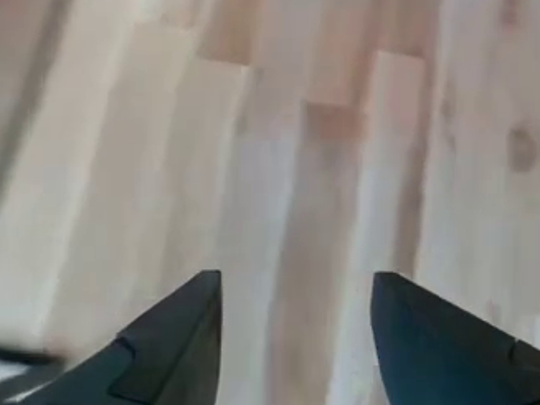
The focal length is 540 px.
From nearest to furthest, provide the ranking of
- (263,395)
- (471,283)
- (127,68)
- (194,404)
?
(194,404)
(263,395)
(471,283)
(127,68)

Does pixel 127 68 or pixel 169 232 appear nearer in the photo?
pixel 169 232

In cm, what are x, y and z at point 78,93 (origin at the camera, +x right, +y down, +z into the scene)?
(-13.4, -7.6, 37.0)

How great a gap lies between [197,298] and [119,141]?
0.293 metres

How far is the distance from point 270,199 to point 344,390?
0.129m

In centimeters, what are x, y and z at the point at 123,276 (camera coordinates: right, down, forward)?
(-9.4, 4.7, 33.8)

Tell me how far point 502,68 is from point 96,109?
291 millimetres

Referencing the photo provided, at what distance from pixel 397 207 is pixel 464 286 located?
2.61 inches

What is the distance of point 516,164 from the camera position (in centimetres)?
36.9

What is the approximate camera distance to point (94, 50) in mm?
379

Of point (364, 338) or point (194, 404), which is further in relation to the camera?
point (364, 338)

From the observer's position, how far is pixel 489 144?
37.3cm

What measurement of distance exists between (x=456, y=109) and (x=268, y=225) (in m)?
0.157

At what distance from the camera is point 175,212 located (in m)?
0.351

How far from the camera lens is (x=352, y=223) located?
353 millimetres

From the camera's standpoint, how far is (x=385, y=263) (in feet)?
1.139

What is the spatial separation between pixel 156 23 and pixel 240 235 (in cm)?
16.9

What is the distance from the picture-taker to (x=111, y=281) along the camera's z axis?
1.105 feet

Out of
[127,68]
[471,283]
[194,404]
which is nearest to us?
[194,404]

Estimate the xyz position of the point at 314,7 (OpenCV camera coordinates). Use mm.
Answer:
(33, -144, 397)

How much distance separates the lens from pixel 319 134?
0.369m

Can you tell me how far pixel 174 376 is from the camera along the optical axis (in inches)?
2.52

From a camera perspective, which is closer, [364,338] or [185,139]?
[364,338]
